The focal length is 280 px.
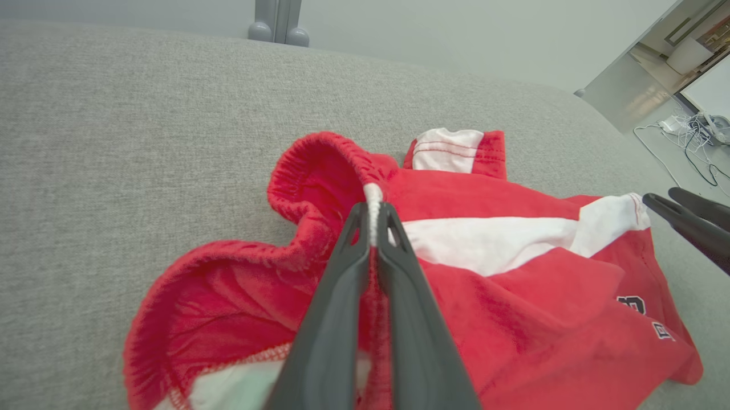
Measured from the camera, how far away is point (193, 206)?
134 millimetres

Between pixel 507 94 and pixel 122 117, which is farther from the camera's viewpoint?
pixel 507 94

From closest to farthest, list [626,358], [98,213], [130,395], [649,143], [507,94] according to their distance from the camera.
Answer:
[130,395]
[98,213]
[626,358]
[507,94]
[649,143]

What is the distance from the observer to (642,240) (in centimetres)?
22.2

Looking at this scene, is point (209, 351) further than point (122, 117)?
No

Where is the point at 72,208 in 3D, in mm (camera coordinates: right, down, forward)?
(-130, 7, 116)

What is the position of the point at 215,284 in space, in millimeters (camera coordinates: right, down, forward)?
(-61, 37, 111)

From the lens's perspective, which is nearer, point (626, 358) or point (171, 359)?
point (171, 359)

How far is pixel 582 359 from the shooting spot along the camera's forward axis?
0.133 metres

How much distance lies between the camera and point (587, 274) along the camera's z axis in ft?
0.471

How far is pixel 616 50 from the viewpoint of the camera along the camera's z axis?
2.587 ft

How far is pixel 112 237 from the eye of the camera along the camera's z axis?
0.115 meters

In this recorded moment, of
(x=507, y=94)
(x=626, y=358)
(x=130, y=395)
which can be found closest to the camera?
(x=130, y=395)

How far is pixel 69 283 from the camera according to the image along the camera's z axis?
0.101m

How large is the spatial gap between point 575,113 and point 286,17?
1.658 ft

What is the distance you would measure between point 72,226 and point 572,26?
0.953m

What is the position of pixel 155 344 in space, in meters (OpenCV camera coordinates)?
(-0.078, 0.056, 0.098)

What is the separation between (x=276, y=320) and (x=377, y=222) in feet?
0.193

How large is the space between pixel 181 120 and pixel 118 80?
2.03 inches

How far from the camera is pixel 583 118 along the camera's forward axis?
1.380 ft

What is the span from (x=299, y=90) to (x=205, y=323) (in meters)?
0.169

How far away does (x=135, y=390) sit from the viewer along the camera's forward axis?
0.088 meters

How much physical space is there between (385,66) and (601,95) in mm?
2143
